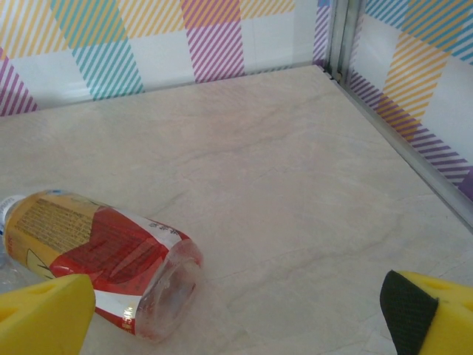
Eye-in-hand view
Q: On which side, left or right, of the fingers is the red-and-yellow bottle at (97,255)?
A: Left.
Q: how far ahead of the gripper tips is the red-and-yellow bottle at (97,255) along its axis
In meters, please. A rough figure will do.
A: 0.07 m.
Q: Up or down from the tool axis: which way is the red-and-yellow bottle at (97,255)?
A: Down.
